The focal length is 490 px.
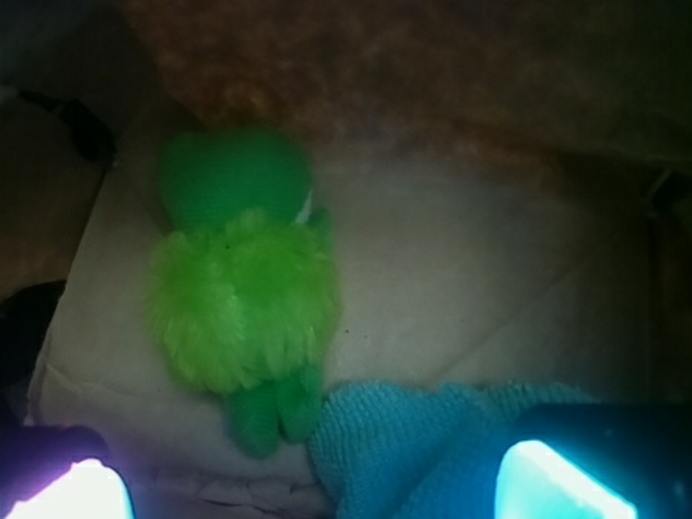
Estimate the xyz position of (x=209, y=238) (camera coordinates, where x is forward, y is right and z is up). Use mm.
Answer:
(109, -31, 5)

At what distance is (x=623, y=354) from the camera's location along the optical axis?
13.2cm

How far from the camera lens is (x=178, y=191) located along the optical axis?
0.12 metres

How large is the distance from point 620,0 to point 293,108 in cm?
7.9

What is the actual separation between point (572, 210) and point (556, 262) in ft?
0.05

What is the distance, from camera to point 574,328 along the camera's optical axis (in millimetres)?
135

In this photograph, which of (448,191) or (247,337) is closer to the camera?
(247,337)

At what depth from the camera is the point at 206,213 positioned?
11.1 cm

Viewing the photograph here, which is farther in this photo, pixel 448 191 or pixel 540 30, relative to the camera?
pixel 448 191

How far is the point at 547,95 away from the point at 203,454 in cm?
11.9

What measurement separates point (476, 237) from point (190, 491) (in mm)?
103

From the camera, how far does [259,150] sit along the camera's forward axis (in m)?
0.12

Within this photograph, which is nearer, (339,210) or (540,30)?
(540,30)

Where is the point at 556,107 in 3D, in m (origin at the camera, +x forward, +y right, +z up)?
(0.116, 0.048, 0.035)

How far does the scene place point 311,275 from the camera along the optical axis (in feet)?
0.36

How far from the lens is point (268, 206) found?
0.11 m

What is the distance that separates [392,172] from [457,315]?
44 millimetres

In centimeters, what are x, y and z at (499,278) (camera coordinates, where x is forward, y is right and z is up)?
(13.8, 4.2, -0.5)

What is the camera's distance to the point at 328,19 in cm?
10.9

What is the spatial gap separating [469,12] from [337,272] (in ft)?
0.23

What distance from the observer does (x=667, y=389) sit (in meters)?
0.12
